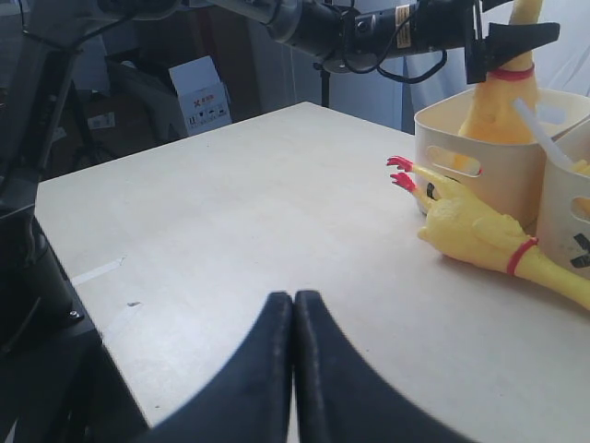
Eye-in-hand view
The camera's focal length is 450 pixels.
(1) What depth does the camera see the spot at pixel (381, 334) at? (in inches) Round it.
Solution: About 19 in.
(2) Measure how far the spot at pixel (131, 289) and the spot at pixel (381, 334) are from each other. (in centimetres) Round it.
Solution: About 32 cm.
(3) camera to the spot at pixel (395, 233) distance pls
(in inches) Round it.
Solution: About 26 in.
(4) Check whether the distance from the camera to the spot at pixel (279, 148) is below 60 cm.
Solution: No.
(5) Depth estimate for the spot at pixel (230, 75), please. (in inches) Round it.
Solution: About 80 in.
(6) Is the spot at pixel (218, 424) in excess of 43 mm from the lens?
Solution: Yes.
